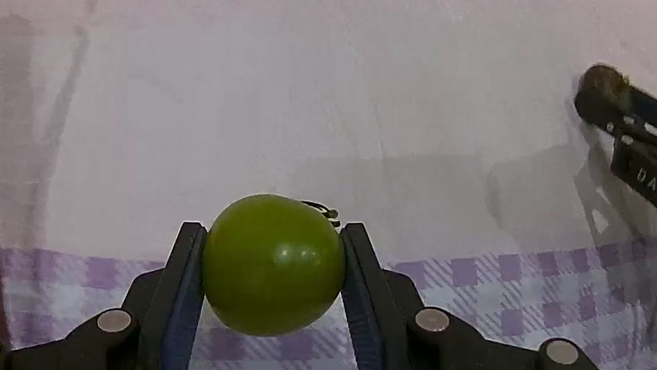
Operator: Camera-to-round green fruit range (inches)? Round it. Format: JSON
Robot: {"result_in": 4}
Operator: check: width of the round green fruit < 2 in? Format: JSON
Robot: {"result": true}
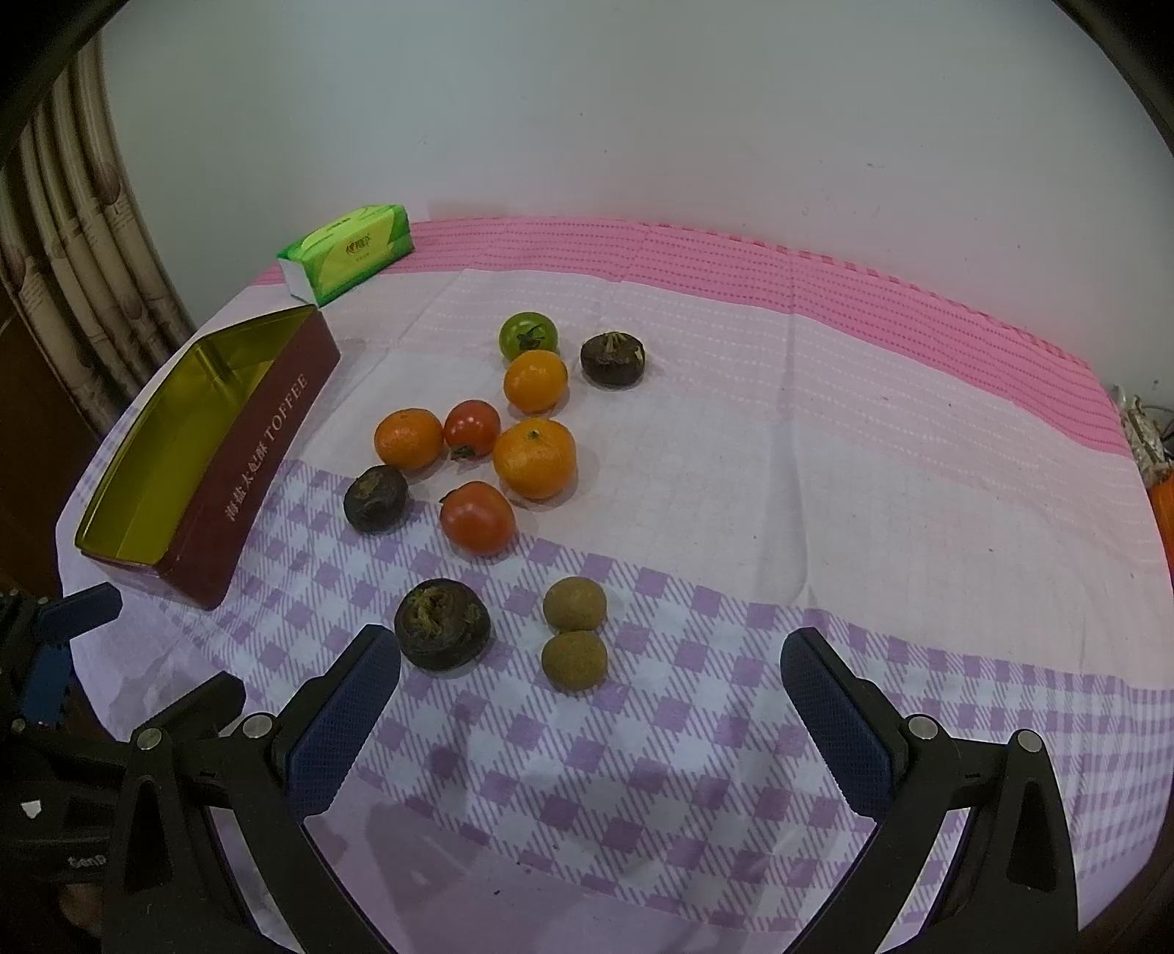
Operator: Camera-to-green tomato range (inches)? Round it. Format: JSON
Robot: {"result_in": 10}
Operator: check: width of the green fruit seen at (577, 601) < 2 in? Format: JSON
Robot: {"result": true}
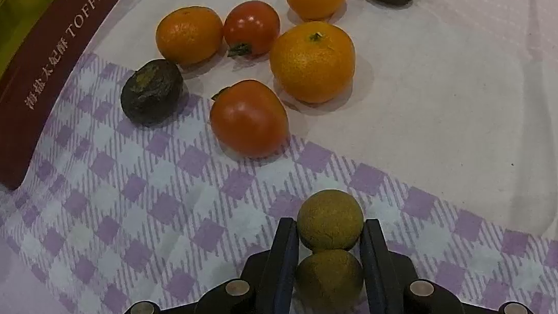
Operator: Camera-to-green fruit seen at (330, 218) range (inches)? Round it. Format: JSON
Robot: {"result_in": 4}
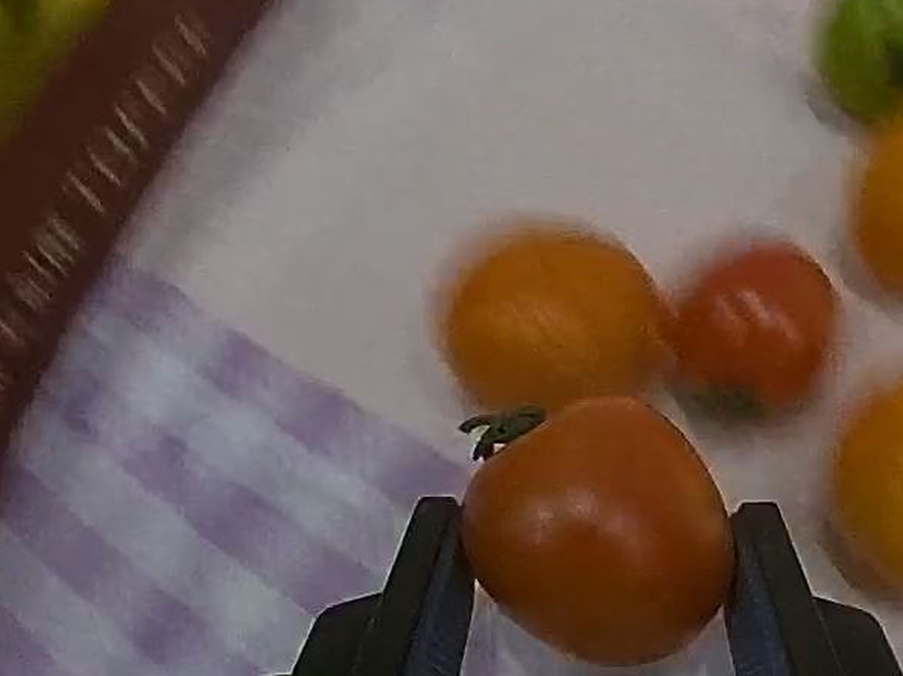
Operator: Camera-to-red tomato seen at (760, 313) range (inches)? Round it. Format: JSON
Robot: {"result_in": 6}
